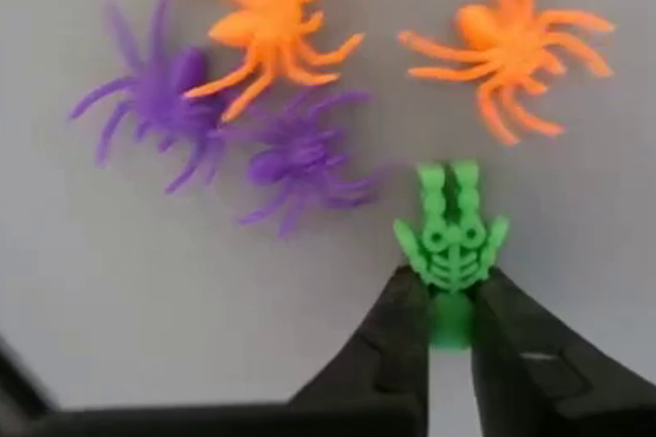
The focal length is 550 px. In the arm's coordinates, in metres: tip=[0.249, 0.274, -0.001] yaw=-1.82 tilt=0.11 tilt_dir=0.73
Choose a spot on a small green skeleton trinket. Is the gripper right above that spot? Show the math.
Small green skeleton trinket: pixel (452, 241)
Spot straight below the gripper: (458, 276)
Gap right in the picture ≈ -0.002 m
Gap up in the picture ≈ 0.014 m
Picture right, in the arm's axes = (cos(yaw), sin(yaw)) = (cos(-1.82), sin(-1.82)) = (-0.247, -0.969)
Picture up, in the arm's axes = (-sin(yaw), cos(yaw)) = (0.969, -0.247)
Move = gap right * picture right + gap up * picture up = -0.002 * (-0.247, -0.969) + 0.014 * (0.969, -0.247) = (0.014, -0.002) m
Goal = tip + move = (0.249, 0.274) + (0.014, -0.002) = (0.263, 0.272) m
Length of the move = sqrt(0.014^2 + (-0.002)^2) = 0.014 m
Lined up (within 0.02 m)? 0.014 < 0.02, so yes
